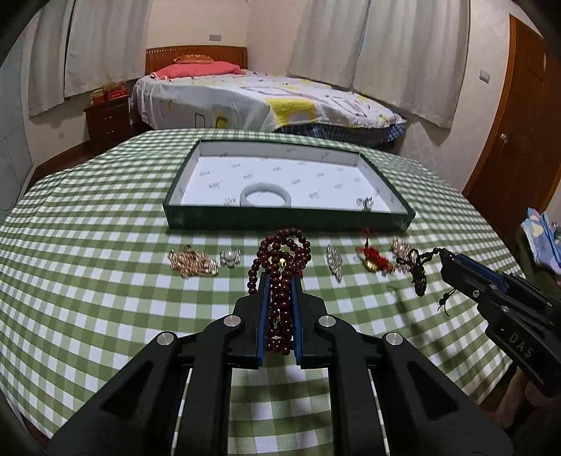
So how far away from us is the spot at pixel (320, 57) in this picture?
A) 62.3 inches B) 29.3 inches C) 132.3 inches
A) 62.3 inches
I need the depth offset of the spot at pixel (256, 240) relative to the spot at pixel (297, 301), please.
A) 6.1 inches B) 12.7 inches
A) 6.1 inches
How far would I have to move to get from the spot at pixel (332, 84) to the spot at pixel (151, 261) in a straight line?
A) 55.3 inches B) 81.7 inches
B) 81.7 inches
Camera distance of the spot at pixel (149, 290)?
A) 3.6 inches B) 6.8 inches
B) 6.8 inches
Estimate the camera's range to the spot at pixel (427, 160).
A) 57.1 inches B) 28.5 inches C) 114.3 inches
A) 57.1 inches
